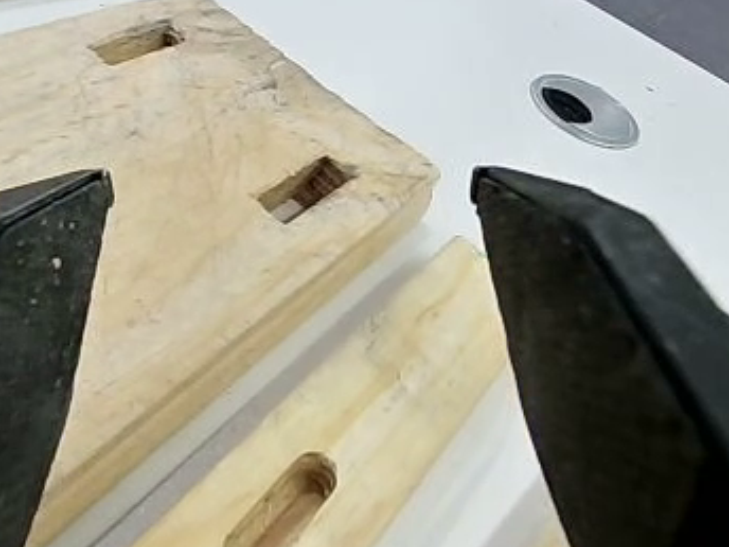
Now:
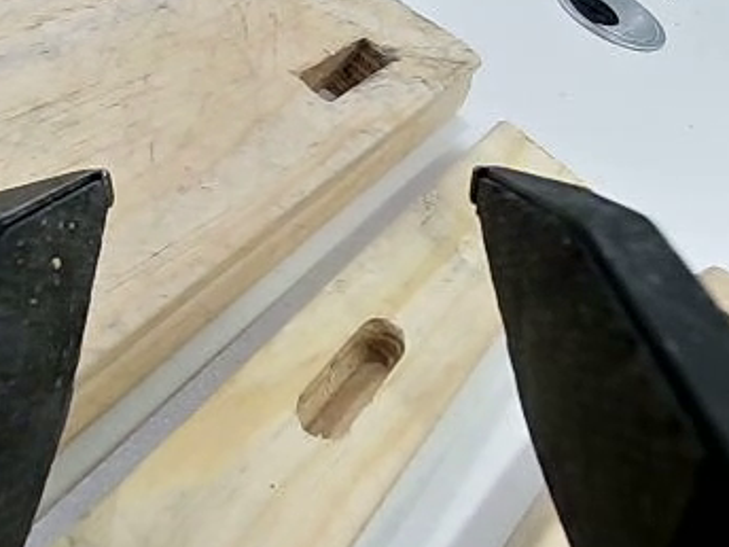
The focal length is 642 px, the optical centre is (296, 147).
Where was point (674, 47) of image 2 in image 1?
[648, 142]
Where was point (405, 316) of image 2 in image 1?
[340, 449]
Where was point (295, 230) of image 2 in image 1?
[241, 358]
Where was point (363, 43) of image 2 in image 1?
[325, 160]
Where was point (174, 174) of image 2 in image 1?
[124, 308]
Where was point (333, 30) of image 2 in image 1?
[296, 149]
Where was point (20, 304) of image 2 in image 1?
on the gripper
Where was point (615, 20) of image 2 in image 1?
[588, 117]
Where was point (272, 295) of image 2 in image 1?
[220, 420]
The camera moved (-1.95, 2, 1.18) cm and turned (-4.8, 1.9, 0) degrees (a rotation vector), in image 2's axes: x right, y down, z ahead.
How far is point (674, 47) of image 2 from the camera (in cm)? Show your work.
Same point in image 1: (648, 142)
Lens distortion: small
With the camera's turn undone = (648, 142) rotated by (4.8, -1.9, 0) degrees = (622, 89)
Parallax in x = 622 − 674 = -52 px
Pixels from centre = 622 − 296 = 326 px
Depth = (focal length × move right − pixels from centre × move ahead) ÷ parallax = (642 × (-1.95) − 326 × 1.18) ÷ (-52) = (-1251.9 − 384.68) ÷ (-52) = -1636.58 ÷ (-52) = 31.5 cm
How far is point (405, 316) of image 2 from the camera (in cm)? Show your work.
Same point in image 1: (340, 449)
Lens distortion: small
With the camera's turn undone = (340, 449) rotated by (4.8, -1.9, 0) degrees = (317, 385)
Parallax in x = 317 − 405 = -88 px
Pixels from centre = 317 − 296 = 21 px
Depth = (focal length × move right − pixels from centre × move ahead) ÷ parallax = (642 × (-1.95) − 21 × 1.18) ÷ (-88) = (-1251.9 − 24.78) ÷ (-88) = -1276.68 ÷ (-88) = 14.5 cm
